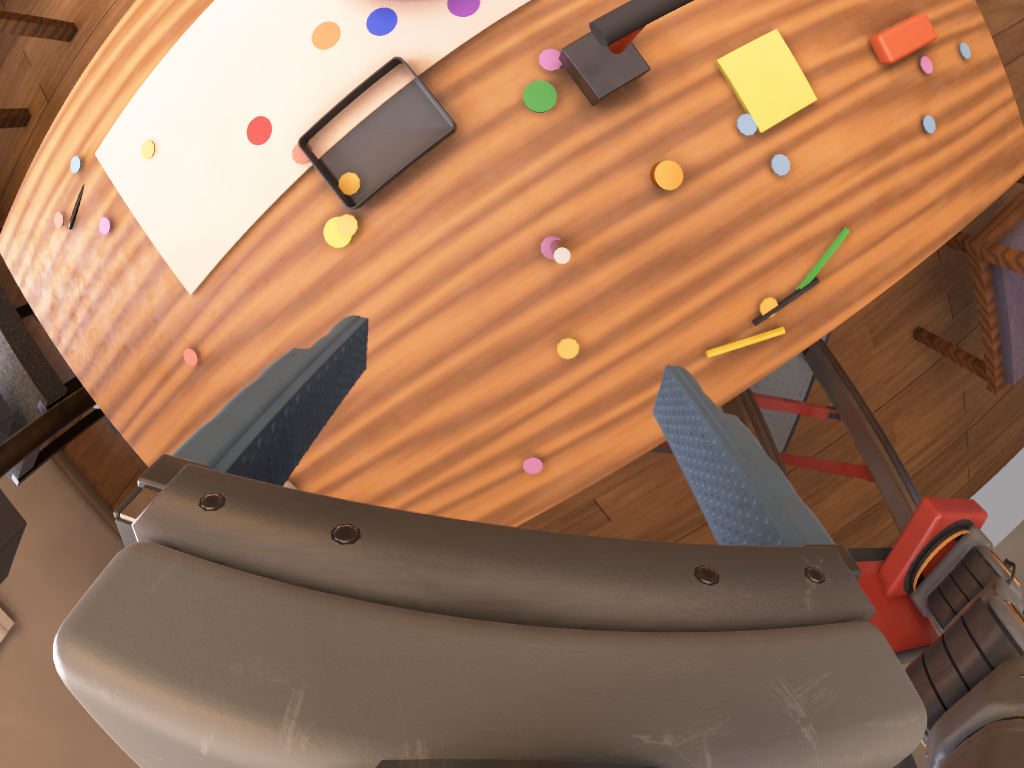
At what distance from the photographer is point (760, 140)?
0.574 metres

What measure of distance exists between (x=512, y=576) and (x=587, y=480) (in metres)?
0.753

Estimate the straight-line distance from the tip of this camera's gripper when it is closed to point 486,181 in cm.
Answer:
48.3

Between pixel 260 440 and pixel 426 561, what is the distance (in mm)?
65

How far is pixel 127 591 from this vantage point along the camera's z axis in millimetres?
47

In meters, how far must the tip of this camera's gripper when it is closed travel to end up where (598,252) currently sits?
0.488

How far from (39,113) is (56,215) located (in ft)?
4.605

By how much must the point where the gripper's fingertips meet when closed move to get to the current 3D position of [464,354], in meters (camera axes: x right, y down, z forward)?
(-0.071, -0.035, 0.504)

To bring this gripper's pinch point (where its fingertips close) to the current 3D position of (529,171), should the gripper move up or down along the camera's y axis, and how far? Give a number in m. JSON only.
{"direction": "up", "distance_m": 0.274}

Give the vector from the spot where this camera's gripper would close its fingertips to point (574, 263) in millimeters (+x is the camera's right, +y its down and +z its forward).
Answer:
(84, -158, 448)

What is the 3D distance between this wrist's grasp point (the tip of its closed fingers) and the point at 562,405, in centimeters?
54.2

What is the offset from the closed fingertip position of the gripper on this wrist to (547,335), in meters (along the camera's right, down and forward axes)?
(0.049, -0.062, 0.491)

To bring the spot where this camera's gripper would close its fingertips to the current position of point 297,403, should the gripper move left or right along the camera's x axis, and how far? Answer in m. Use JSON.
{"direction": "left", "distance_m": 0.063}

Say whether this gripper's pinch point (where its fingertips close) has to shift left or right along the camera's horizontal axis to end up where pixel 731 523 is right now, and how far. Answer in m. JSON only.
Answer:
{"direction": "right", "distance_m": 0.062}

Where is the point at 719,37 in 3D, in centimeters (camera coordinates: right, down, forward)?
(28.7, -47.9, 51.6)

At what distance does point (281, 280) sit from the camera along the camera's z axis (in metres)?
0.667

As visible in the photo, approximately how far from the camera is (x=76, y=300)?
0.671 meters

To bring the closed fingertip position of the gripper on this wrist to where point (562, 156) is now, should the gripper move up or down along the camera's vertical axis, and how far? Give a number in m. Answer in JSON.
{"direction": "up", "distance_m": 0.293}

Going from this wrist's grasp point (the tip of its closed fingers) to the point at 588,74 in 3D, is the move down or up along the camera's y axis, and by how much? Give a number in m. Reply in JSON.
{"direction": "up", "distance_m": 0.363}

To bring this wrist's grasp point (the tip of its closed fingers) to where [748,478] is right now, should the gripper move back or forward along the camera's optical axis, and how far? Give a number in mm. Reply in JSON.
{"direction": "back", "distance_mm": 82}
